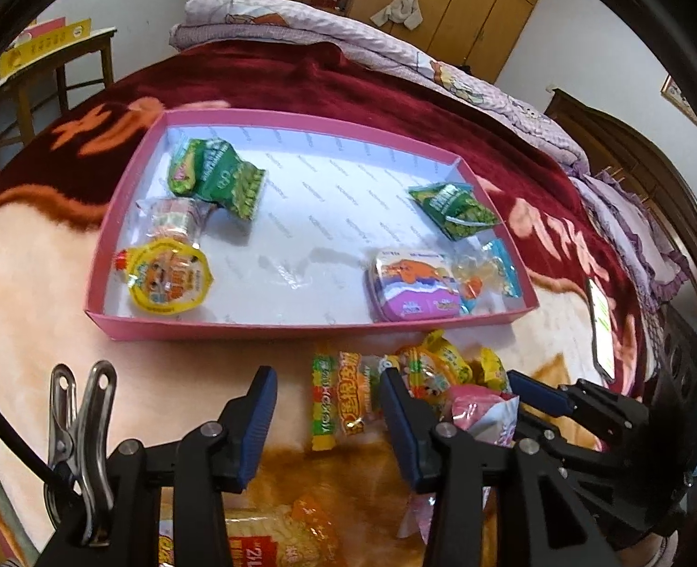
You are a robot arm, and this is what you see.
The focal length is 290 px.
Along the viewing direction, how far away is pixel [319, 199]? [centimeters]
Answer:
It's roughly 20 cm from the lens.
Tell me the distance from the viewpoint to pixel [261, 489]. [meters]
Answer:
It's roughly 0.10 m from the lens.
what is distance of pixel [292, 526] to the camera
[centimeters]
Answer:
Roughly 8 cm.
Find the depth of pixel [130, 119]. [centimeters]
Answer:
About 18 cm from the camera.
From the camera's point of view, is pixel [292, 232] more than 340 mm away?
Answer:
nope
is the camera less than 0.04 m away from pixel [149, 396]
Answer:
nope
